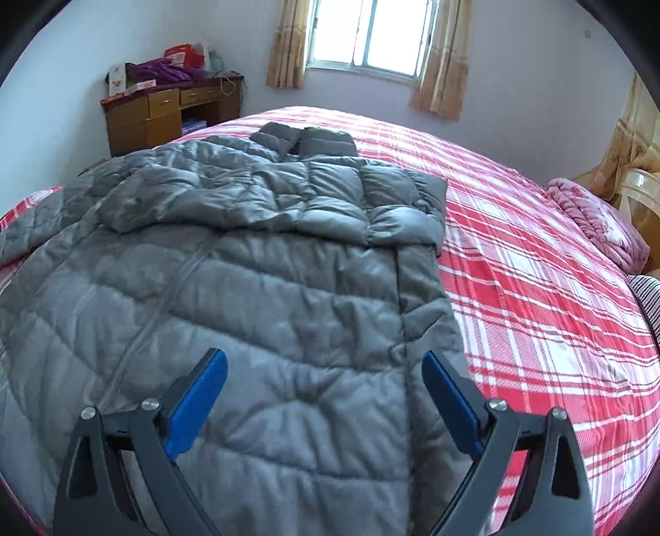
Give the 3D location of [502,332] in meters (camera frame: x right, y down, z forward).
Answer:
(0.160, 0.044, 0.180)

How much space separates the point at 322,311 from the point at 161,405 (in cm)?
11.7

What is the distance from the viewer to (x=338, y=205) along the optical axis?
247mm

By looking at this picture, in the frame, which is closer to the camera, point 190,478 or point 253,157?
point 190,478

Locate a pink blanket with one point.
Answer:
(598, 223)

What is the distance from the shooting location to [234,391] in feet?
0.400

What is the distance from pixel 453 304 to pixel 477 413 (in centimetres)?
15.1

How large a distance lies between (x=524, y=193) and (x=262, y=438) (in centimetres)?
99.0

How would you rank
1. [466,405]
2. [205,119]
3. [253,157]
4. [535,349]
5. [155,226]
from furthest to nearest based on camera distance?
[205,119] → [253,157] → [155,226] → [535,349] → [466,405]

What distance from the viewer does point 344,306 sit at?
0.558 feet

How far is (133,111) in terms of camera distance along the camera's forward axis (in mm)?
1000

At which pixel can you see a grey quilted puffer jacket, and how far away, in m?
(268,289), 0.174 m

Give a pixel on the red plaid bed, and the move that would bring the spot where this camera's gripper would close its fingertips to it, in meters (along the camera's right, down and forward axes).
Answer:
(536, 268), offset (0.315, -0.057, 0.144)

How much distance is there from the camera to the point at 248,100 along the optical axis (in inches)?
72.97

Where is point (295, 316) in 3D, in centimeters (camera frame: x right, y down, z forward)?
(-1.6, 2.1, 16.2)

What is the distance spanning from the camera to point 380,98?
5.324 ft

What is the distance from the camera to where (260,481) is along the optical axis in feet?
0.296

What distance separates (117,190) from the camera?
226 mm

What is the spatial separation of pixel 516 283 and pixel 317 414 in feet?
0.885

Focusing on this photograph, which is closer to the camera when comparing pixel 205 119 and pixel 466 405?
pixel 466 405
